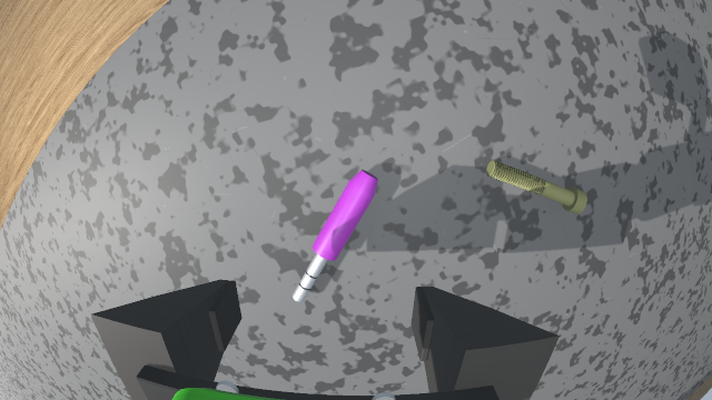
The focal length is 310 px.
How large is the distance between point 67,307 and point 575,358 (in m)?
0.40

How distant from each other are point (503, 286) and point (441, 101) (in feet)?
0.33

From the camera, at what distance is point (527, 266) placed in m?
0.15

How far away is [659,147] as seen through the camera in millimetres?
126

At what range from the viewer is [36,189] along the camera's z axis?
0.15 metres

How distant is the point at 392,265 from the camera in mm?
147

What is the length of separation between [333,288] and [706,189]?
0.954ft

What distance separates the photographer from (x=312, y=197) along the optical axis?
0.461 ft

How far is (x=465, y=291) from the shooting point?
0.15m

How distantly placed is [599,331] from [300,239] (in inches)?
8.31

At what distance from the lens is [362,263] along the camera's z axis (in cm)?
14.8

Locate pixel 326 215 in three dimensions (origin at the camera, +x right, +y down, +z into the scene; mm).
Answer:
(-14, 7, 142)

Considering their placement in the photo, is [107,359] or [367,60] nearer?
[367,60]

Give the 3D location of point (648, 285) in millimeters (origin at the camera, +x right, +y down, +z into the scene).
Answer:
(212, 62, 149)

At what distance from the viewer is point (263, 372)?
169mm

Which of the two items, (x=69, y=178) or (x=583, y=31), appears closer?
(x=583, y=31)

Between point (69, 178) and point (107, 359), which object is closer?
point (69, 178)
